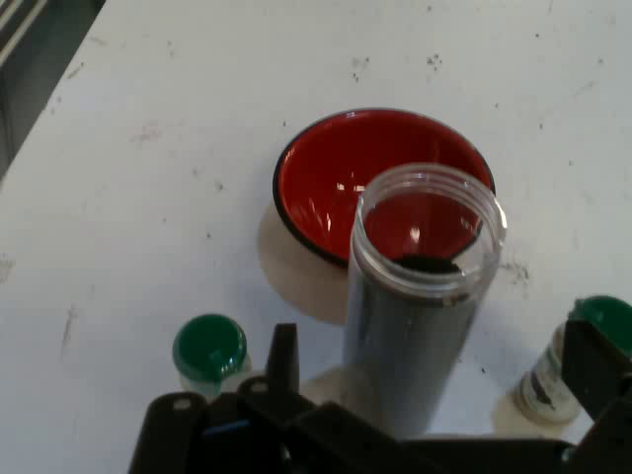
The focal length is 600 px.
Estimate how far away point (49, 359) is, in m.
0.407
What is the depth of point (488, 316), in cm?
42.8
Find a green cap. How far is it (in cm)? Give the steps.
Location: (209, 345)
Edges: (173, 348), (246, 348)
Span in the image = 246 - 173 = 73 px
Actual span ≈ 3.6 cm
Depth = focal length * actual span / span in the image = 600 * 3.6 / 73 = 29.6 cm
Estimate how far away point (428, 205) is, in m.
0.289
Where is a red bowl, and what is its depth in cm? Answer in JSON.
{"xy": [326, 167], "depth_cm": 47.6}
